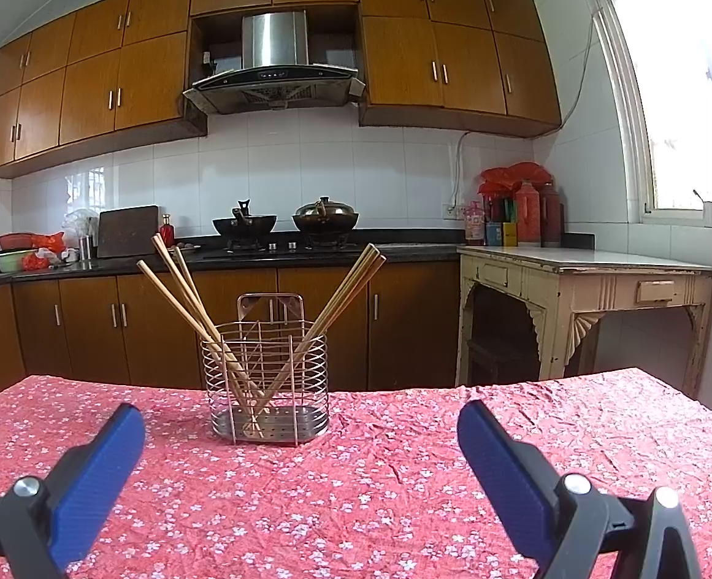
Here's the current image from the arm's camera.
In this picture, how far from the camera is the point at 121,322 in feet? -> Approximately 4.9 ft
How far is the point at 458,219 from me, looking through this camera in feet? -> Approximately 7.0 ft
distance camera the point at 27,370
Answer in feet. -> Approximately 4.8 ft
